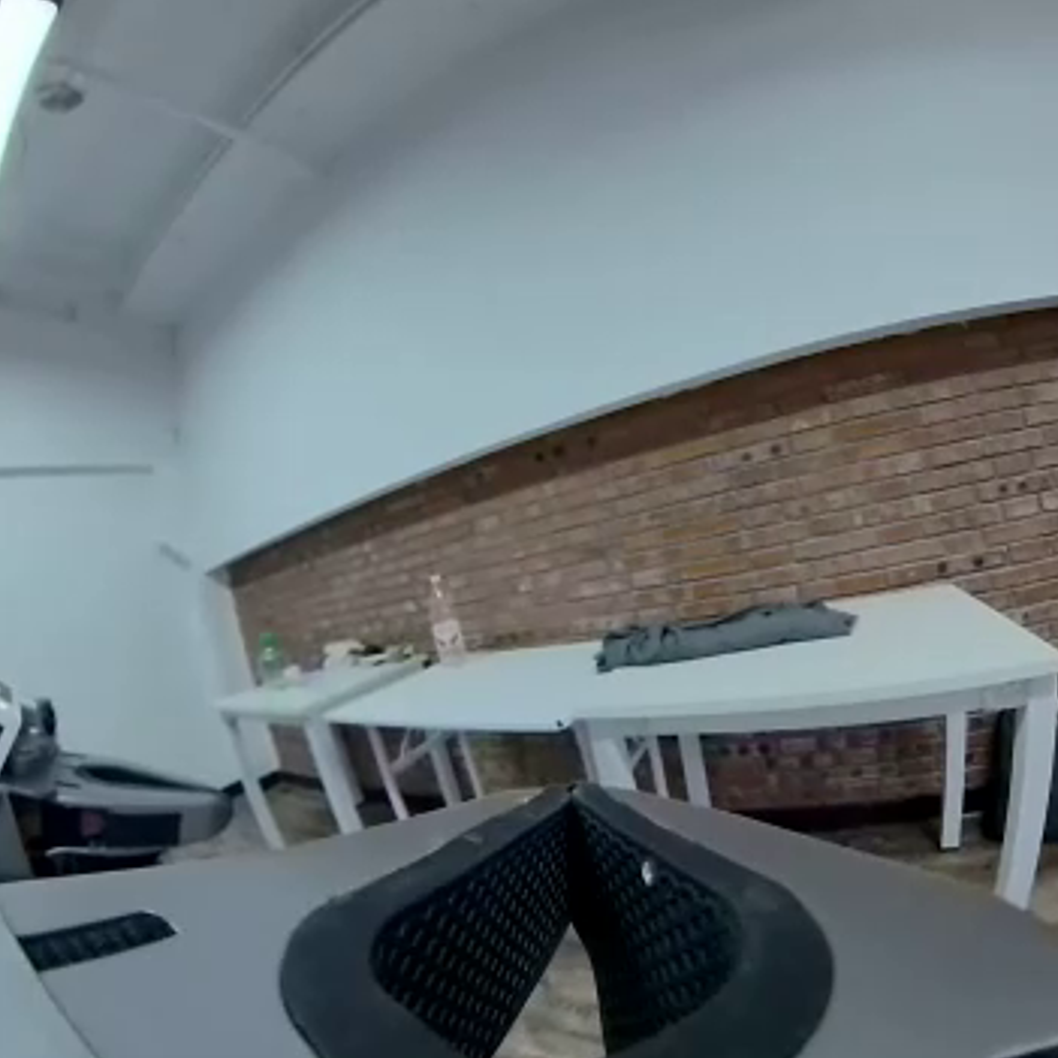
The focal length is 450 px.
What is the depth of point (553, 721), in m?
0.80
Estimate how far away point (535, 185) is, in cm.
121.7
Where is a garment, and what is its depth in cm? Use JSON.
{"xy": [724, 631], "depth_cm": 92.4}
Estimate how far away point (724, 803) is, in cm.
136.3
